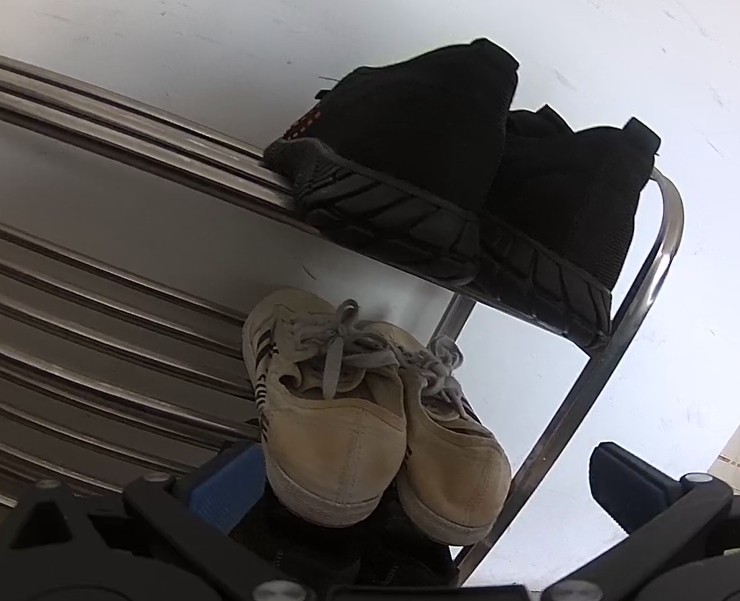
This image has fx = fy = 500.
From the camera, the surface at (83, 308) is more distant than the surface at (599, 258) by 21.7 centimeters.
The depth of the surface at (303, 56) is 40.6 centimeters.
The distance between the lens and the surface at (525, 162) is 23.8 centimeters.
